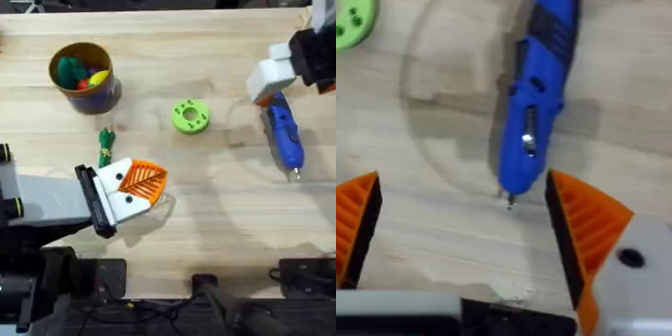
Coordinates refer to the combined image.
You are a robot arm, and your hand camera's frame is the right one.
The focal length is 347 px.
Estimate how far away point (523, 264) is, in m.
0.44
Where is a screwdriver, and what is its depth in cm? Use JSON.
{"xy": [536, 93], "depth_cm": 31.3}
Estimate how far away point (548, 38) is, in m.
0.30
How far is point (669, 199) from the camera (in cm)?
39.6
